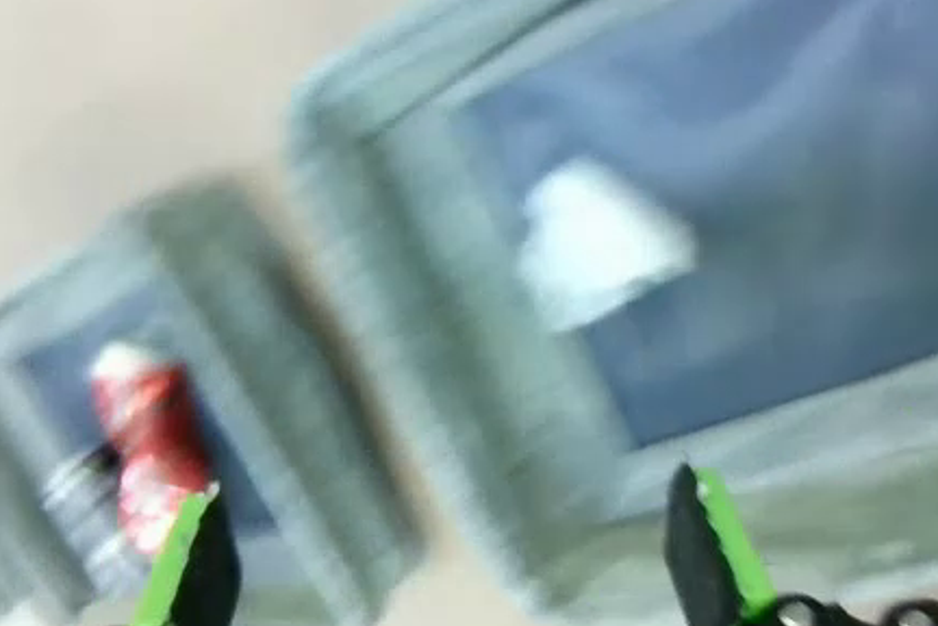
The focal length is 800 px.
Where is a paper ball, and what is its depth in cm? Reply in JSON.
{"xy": [602, 238], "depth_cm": 28.5}
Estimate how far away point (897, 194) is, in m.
0.24
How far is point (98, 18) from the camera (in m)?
0.36
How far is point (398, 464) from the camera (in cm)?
38.0
